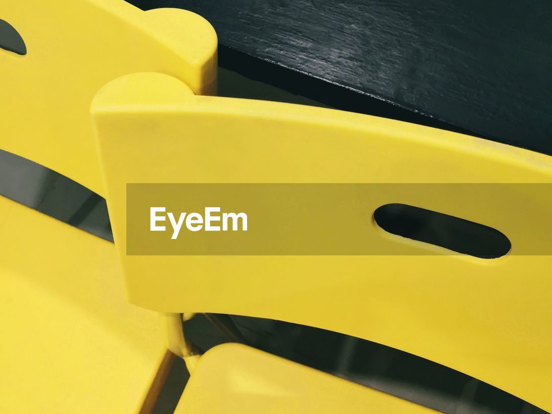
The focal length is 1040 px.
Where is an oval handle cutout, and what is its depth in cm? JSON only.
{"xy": [442, 231], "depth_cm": 65.9}
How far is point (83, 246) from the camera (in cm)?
53.5
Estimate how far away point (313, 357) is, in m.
0.674
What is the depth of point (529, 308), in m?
0.418
